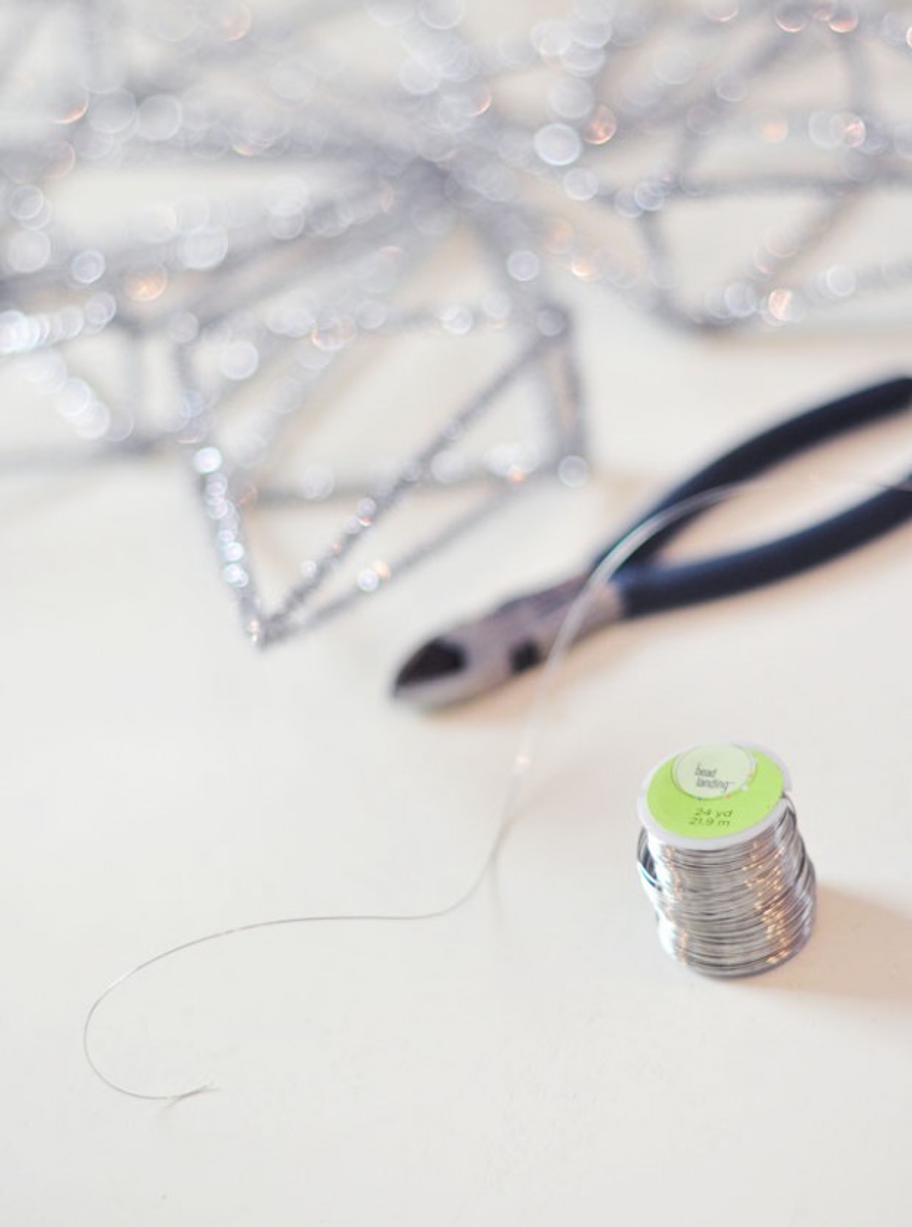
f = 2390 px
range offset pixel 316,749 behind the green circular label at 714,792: 68 millimeters
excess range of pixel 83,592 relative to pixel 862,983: 130 millimeters
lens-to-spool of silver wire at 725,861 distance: 356 millimeters
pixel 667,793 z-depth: 364 millimeters
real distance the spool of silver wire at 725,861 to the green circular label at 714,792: 12 millimeters
